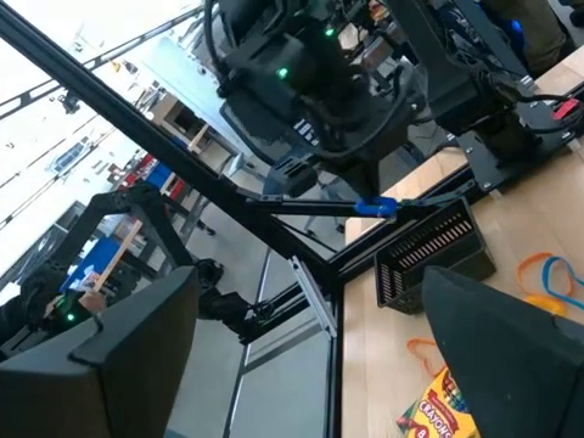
Give me the depth of the surface at column 271, row 285. Answer: 2.98 meters
Give me the depth of the surface at column 22, row 175. Answer: 3.69 meters
Give me the depth of the surface at column 209, row 180. Answer: 0.63 meters
